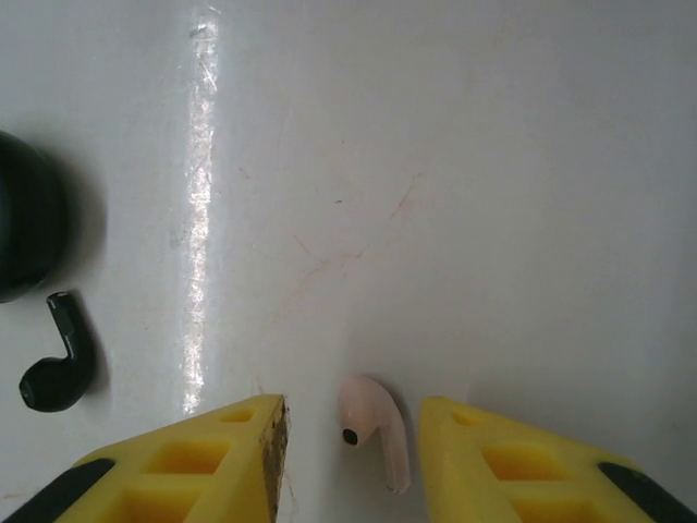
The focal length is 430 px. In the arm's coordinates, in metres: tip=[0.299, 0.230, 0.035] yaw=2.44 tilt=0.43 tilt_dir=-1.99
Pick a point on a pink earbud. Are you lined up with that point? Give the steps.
Pink earbud: pixel (370, 408)
Going straight down, the gripper lands at: (359, 392)
Offset right in the picture ≈ 0.003 m
Offset up in the picture ≈ -0.004 m
Picture right, in the arm's axes = (cos(yaw), sin(yaw)) = (cos(2.44), sin(2.44)) = (-0.764, 0.645)
Picture up, in the arm's axes = (-sin(yaw), cos(yaw)) = (-0.645, -0.764)
Move = offset right × picture right + offset up × picture up = 0.003 × (-0.764, 0.645) + (-0.004) × (-0.645, -0.764) = (0.000, 0.005) m
Target = tip + move = (0.299, 0.230) + (0.000, 0.005) = (0.299, 0.235) m
Distance to move = √(0.000² + 0.005²) = 0.005 m
Lined up (within 0.02 m)? 0.005 < 0.02, so yes
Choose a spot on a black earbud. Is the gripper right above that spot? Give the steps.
Black earbud: pixel (56, 366)
Going straight down, the gripper lands at: (359, 392)
Offset right in the picture ≈ -0.085 m
Offset up in the picture ≈ 0.003 m
Picture right, in the arm's axes = (cos(yaw), sin(yaw)) = (cos(2.44), sin(2.44)) = (-0.764, 0.645)
Picture up, in the arm's axes = (-sin(yaw), cos(yaw)) = (-0.645, -0.764)
Move = offset right × picture right + offset up × picture up = -0.085 × (-0.764, 0.645) + 0.003 × (-0.645, -0.764) = (0.063, -0.057) m
Target = tip + move = (0.299, 0.230) + (0.063, -0.057) = (0.362, 0.173) m
Distance to move = √(0.063² + (-0.057)²) = 0.085 m
Lined up (within 0.02 m)? 0.085 ≥ 0.02, so no
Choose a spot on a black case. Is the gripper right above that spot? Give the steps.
Black case: pixel (23, 231)
Going straight down, the gripper lands at: (359, 392)
Offset right in the picture ≈ -0.087 m
Offset up in the picture ≈ 0.041 m
Picture right, in the arm's axes = (cos(yaw), sin(yaw)) = (cos(2.44), sin(2.44)) = (-0.764, 0.645)
Picture up, in the arm's axes = (-sin(yaw), cos(yaw)) = (-0.645, -0.764)
Move = offset right × picture right + offset up × picture up = -0.087 × (-0.764, 0.645) + 0.041 × (-0.645, -0.764) = (0.040, -0.087) m
Target = tip + move = (0.299, 0.230) + (0.040, -0.087) = (0.339, 0.143) m
Distance to move = √(0.040² + (-0.087)²) = 0.096 m
Lined up (within 0.02 m)? 0.096 ≥ 0.02, so no
